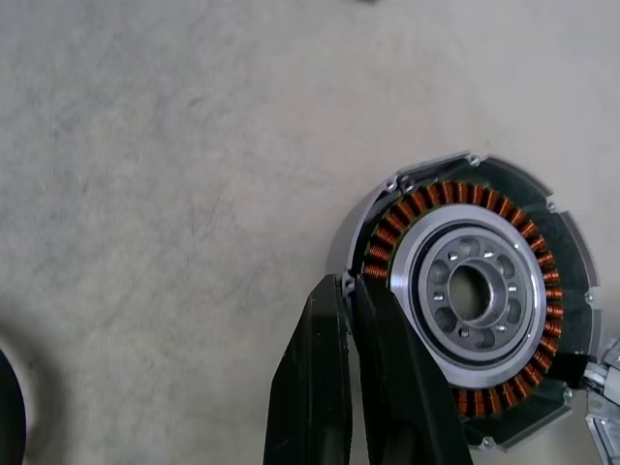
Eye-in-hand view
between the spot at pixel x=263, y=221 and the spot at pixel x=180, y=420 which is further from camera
The spot at pixel x=263, y=221

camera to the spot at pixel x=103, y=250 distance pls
Around 112mm

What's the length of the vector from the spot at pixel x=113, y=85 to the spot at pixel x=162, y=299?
Around 73mm

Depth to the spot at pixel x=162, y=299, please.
Around 113mm

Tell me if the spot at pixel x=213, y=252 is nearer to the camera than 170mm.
Yes

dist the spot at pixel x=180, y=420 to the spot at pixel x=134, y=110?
Around 98mm

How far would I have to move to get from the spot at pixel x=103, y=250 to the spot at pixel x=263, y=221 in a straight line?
Around 49mm

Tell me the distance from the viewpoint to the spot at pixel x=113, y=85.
Around 125mm

